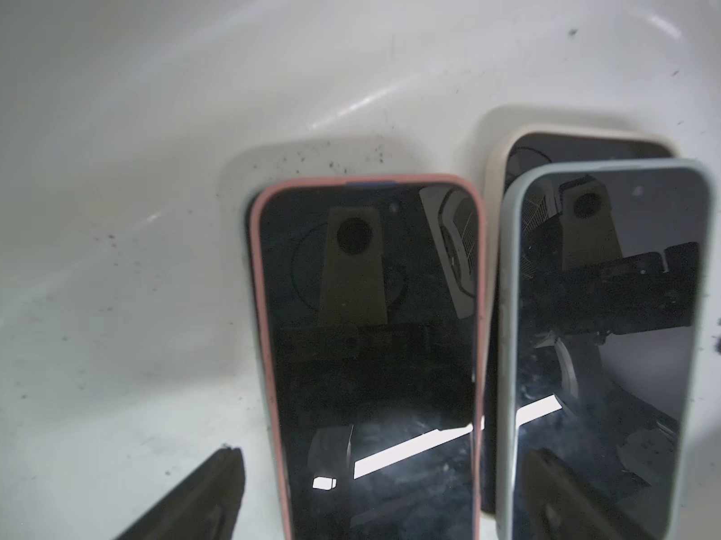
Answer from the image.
**Question:** Estimate the camera's range to the cream-cased phone at x=586, y=140. Give it in centimeters. Leave out the unit.
**Answer:** 10.7

**Question:** what depth is the blue-cased phone at x=604, y=327 at
Give it in centimeters. Leave out the unit.
**Answer:** 10.9

**Question:** Is the pink-cased phone at x=366, y=350 less than 20 centimeters out from the lens? True or false?
**Answer:** true

**Question:** In this picture, how far from the camera is point x=691, y=369 in centimeters? Leave out the unit.
**Answer:** 11.5

**Question:** What distance is point x=503, y=198 from the camera at in centimeters? Leave out the unit.
**Answer:** 10.5

